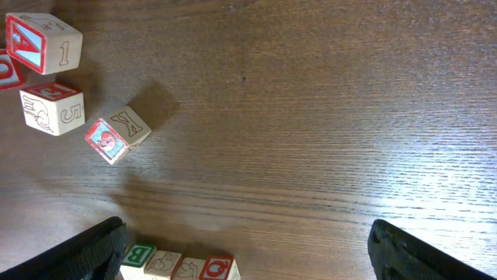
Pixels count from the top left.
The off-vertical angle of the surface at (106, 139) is 90 deg.
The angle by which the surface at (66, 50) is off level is 90 deg.
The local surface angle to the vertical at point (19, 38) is 88 deg.
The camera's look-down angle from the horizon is 61 deg.
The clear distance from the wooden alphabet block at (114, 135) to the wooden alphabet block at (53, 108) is 2.5 centimetres.
